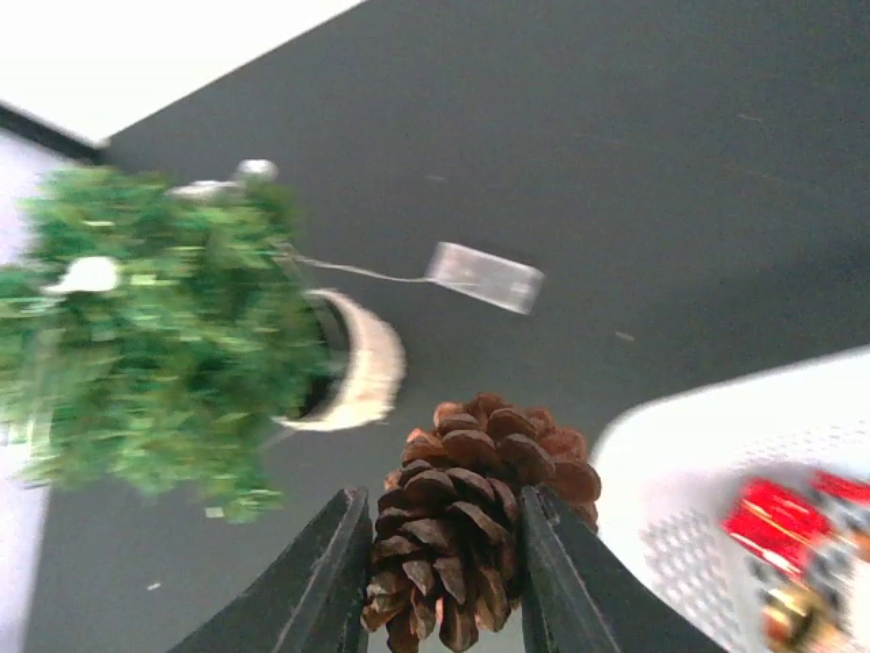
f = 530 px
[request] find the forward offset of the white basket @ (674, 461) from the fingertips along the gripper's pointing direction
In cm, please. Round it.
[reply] 13 centimeters.
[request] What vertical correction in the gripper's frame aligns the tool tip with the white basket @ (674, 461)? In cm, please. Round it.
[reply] 10 centimeters down.
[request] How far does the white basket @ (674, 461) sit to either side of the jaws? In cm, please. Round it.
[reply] 11 centimeters to the right.
